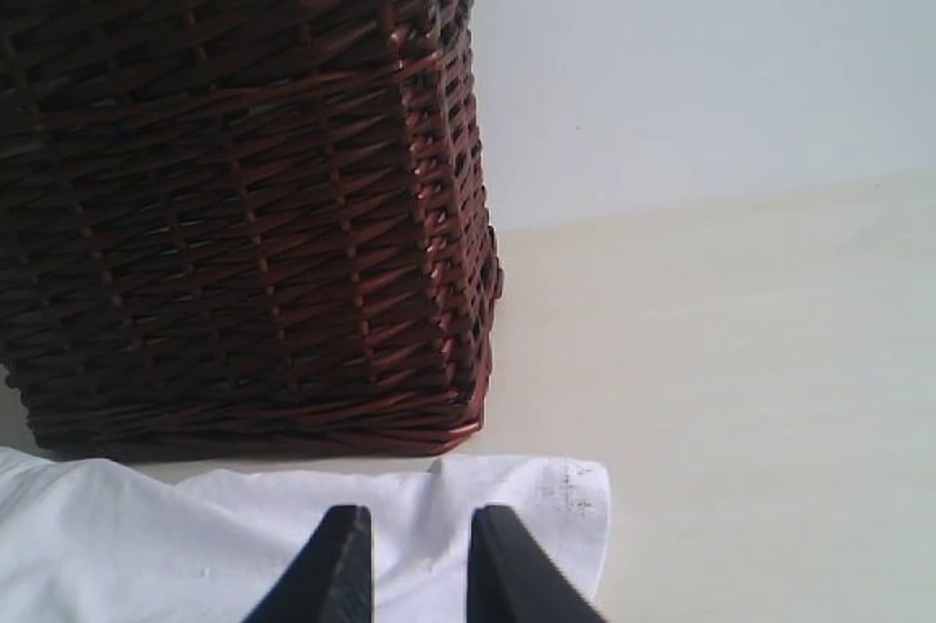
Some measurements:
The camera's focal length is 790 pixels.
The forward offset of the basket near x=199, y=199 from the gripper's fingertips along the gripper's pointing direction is 0.27 m.
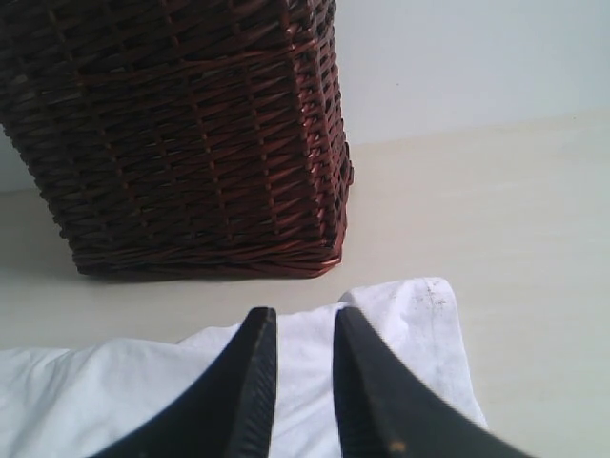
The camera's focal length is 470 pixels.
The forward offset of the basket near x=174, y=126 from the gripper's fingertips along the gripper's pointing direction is 0.27 m.
